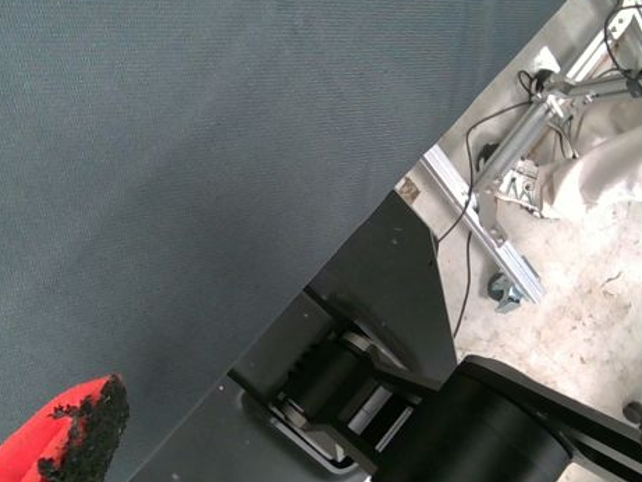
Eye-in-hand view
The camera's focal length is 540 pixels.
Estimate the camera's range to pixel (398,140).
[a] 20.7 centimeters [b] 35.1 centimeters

a

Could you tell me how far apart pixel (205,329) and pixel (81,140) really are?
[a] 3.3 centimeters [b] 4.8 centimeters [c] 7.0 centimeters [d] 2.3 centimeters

c

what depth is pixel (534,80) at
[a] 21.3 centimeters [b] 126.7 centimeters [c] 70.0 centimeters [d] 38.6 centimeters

b

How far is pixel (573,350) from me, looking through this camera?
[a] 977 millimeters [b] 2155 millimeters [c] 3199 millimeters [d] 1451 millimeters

d

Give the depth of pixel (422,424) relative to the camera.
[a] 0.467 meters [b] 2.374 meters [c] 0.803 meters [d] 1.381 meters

a

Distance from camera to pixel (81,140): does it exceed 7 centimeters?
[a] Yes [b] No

a

